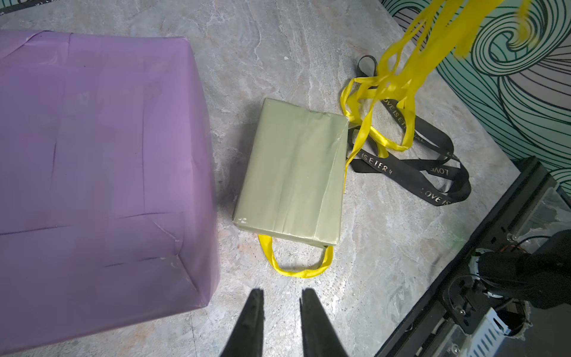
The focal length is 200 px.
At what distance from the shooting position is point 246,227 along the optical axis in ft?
0.803

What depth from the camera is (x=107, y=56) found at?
7.15 inches

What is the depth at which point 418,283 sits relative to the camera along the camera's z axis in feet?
1.059

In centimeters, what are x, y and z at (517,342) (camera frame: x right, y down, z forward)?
(38.7, 24.5, 32.6)

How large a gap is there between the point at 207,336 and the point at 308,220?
184 millimetres

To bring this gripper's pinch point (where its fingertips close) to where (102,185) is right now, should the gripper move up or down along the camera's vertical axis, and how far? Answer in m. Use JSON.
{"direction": "up", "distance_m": 0.048}

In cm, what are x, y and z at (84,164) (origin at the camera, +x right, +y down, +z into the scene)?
(-15.3, -1.3, 15.5)

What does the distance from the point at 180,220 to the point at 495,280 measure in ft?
1.457

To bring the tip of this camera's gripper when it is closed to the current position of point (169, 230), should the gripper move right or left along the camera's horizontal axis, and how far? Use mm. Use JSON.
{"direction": "left", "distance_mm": 87}

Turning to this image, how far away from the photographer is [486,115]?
19.34 inches

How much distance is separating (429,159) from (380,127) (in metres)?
0.112

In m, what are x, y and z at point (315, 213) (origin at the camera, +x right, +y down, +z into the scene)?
(0.044, 0.038, 0.258)

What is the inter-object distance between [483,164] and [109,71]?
63.2cm

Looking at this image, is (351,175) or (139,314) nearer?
(139,314)

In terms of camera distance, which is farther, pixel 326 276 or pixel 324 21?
pixel 324 21

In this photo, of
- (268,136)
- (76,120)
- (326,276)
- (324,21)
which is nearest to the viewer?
(76,120)

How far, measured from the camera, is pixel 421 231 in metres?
0.349

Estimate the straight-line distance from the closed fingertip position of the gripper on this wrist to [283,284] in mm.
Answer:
204

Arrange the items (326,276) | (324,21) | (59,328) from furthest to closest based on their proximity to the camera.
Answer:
1. (324,21)
2. (326,276)
3. (59,328)

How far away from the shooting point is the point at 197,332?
24.7 centimetres

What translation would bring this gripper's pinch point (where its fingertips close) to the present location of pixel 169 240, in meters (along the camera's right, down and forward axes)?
(-0.085, -0.009, 0.058)

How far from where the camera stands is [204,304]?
0.151 metres

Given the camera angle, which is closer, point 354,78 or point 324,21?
point 354,78

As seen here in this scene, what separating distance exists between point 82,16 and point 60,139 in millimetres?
328

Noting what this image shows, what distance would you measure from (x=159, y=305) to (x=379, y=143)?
379 mm

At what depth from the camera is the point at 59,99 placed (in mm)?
163

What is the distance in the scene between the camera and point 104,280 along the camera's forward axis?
0.458 ft
